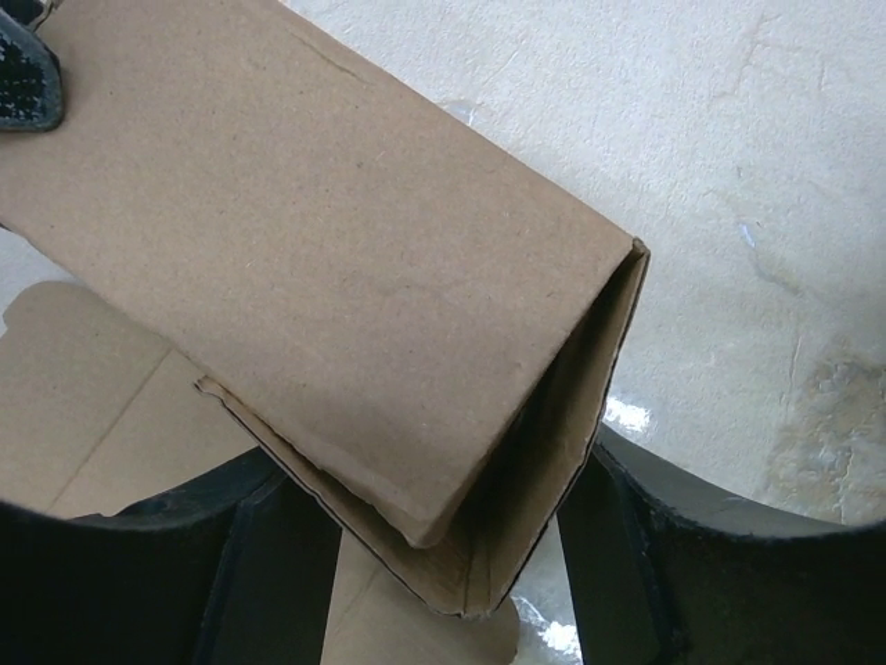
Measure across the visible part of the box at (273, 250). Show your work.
True size: about 10.3 cm
Opposite edges: (68, 115), (585, 457)
Size in pixels = sqrt((585 - 68)^2 + (457 - 115)^2) = 620 px
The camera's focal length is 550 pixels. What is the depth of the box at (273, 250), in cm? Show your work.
Distance = focal length * true size / size in pixels = 550 * 10.3 / 620 = 9.1 cm
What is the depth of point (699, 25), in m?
0.199
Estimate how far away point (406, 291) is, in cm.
8.3
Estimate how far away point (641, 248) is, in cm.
8.2
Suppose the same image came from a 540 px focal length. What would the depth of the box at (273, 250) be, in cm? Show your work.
Distance = focal length * true size / size in pixels = 540 * 10.3 / 620 = 9.0 cm
